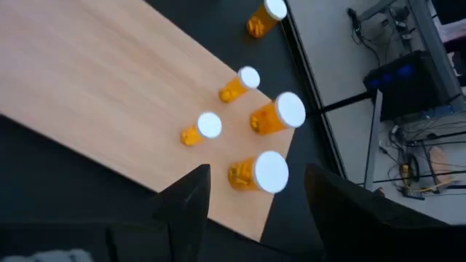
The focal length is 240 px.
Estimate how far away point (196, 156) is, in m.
0.283
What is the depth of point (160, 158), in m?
0.262
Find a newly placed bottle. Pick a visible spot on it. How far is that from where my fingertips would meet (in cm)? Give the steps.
Where the fingertips would meet: at (257, 172), depth ≈ 10.9 cm
Newly placed bottle: at (259, 173), depth ≈ 24.4 cm
Ahead = object depth − fingertip depth = 24.4 − 10.9 = 13.5 cm
Right of the fingertips ≈ 1.5 cm
Down from the fingertips ≈ 2.4 cm
Straight-line distance = √(ahead² + right² + down²) = √(13.5² + 1.5² + 2.4²) = 13.8 cm
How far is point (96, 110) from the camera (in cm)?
24.0
